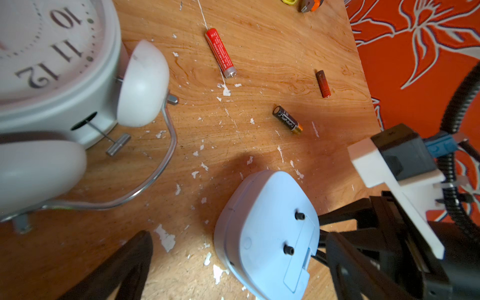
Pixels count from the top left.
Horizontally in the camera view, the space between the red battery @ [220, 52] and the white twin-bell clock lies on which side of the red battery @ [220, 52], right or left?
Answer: Left
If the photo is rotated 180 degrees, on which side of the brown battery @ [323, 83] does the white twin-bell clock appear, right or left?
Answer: Right
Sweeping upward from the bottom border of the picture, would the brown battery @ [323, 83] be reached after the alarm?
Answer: Yes
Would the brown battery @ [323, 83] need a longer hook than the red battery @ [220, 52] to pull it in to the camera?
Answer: Yes
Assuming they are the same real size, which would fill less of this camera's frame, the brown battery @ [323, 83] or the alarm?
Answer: The brown battery
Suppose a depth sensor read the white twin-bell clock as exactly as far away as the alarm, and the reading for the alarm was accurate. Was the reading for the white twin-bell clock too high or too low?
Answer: Too high
